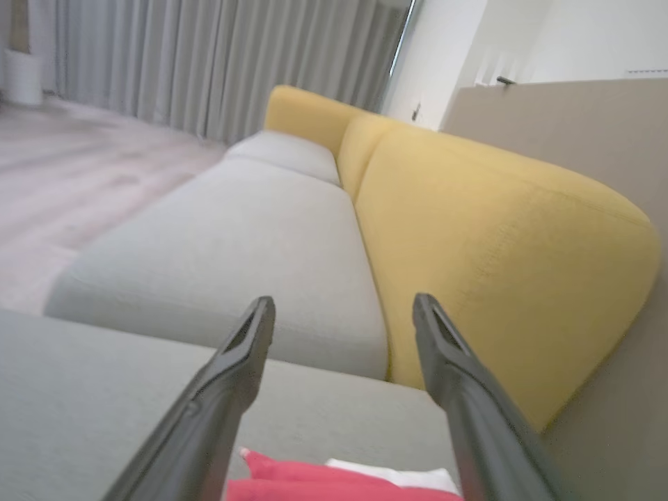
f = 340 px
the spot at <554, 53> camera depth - 135.9 cm
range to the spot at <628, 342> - 52.2 cm
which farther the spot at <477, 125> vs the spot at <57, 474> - the spot at <477, 125>
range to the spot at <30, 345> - 32.9 cm
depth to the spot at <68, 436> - 25.1 cm
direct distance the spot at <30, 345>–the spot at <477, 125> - 139.9 cm
